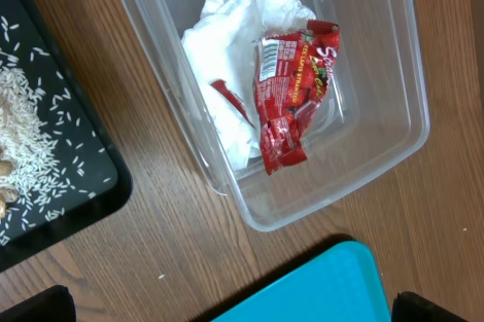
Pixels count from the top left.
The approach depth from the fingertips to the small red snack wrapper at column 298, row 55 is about 21.6cm.
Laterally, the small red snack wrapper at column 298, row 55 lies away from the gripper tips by 5.1cm right.
